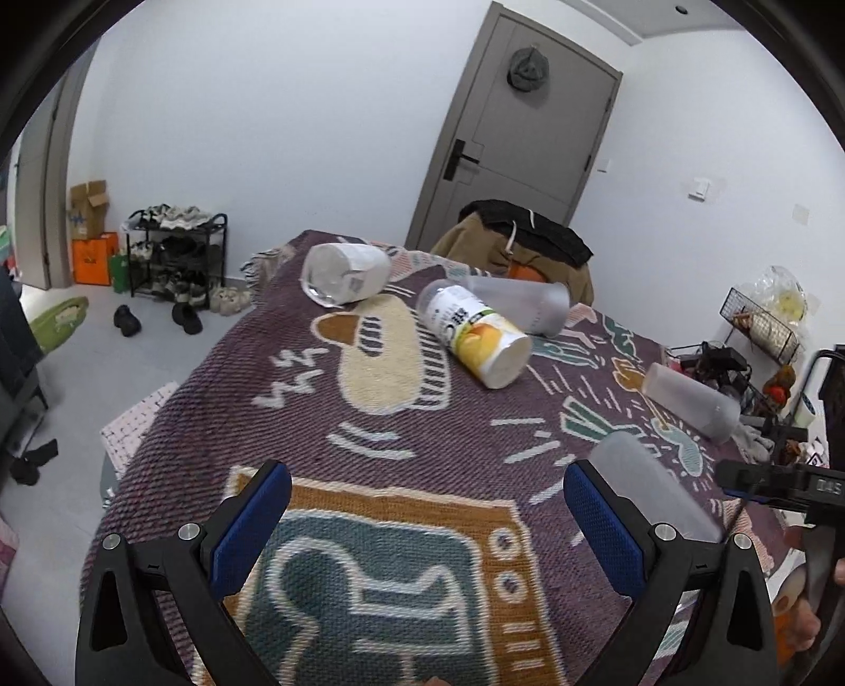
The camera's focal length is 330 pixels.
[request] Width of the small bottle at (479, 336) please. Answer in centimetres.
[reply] I'd say 5.8 cm.
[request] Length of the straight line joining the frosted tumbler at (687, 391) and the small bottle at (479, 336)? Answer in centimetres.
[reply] I'd say 37.9 cm.
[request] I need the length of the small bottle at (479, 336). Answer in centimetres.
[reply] My estimate is 13.9 cm.
